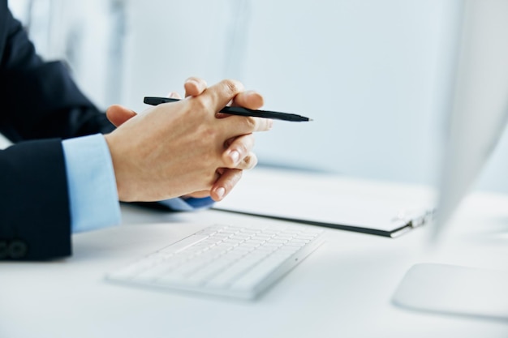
(1) Give me the longest visible dimension of the black pen at (238, 111).
[A] 0.158 m [B] 0.101 m
Solution: [A] 0.158 m
(2) Depth to the spacebar at (183, 244), please.
[A] 0.093 m [B] 0.188 m [C] 0.380 m [D] 0.769 m
Solution: [D] 0.769 m
(3) Estimate the distance that separates the spacebar at (183, 244) and the white keyboard at (225, 260).
[A] 0.067 m [B] 0.129 m
Solution: [A] 0.067 m
(4) Could you estimate how far the black pen at (238, 111) is from the camera?
[A] 2.349 m [B] 0.504 m [C] 0.842 m [D] 1.406 m
Solution: [C] 0.842 m
